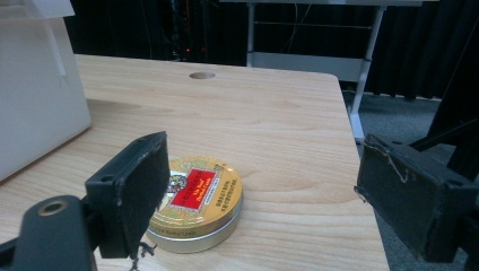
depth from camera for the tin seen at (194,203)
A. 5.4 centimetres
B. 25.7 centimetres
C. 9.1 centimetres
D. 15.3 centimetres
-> D. 15.3 centimetres
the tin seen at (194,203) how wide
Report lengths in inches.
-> 0.6 inches.
